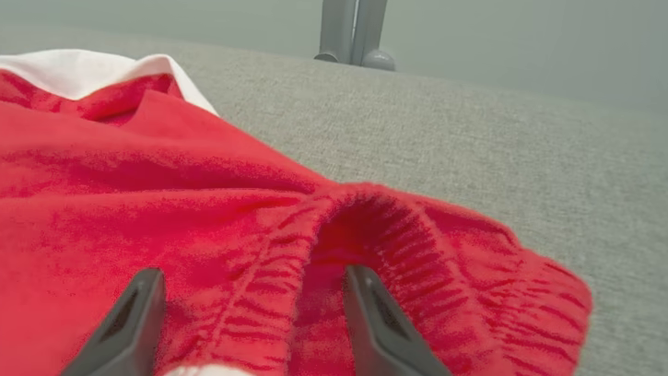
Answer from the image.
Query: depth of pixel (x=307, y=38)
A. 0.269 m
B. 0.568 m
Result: B.
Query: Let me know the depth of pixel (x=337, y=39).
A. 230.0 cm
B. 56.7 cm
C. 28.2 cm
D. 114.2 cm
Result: B.
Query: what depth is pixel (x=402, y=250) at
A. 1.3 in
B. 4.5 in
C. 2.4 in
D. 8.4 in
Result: B.
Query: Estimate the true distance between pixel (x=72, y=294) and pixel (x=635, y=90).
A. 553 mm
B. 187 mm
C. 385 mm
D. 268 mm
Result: A.
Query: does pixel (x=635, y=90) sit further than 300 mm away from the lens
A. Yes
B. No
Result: A.
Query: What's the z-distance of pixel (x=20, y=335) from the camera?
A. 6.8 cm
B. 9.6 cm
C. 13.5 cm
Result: B.
